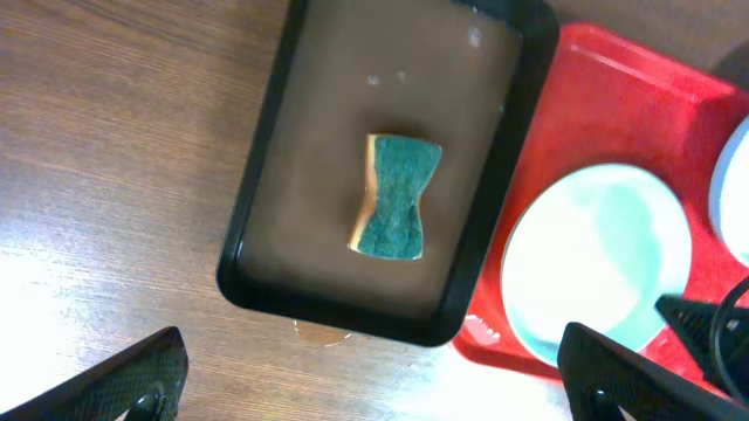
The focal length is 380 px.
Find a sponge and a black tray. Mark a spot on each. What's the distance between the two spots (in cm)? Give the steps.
Sponge: at (404, 158), depth ≈ 27.6 cm
Black tray: at (425, 328), depth ≈ 32.5 cm
Difference across the image ≈ 14.0 cm
Depth difference = 32.5 - 27.6 = 4.9 cm
Distance = √(difference across the image² + depth difference²) = √(14.0² + 4.9²) = 14.8 cm
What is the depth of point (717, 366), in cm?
28.3
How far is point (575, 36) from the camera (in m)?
0.310
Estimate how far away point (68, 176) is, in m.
0.265
